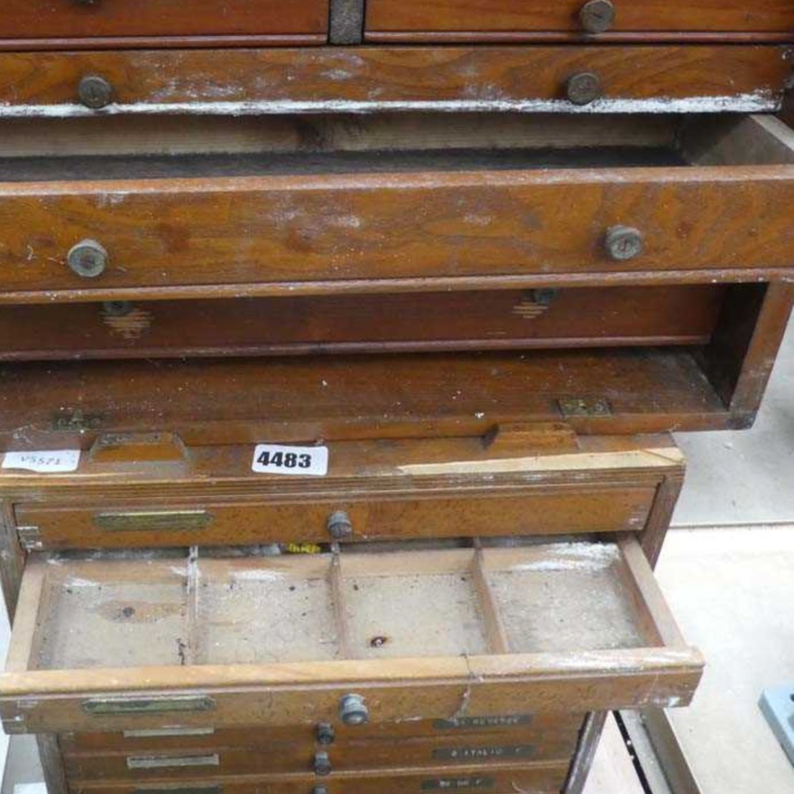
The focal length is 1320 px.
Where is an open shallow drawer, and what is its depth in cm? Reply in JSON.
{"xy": [341, 637], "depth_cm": 66.0}
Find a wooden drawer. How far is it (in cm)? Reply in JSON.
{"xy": [330, 325], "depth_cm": 65.5}
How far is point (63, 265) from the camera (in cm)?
56.5
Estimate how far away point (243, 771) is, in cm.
72.9
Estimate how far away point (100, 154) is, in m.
0.65
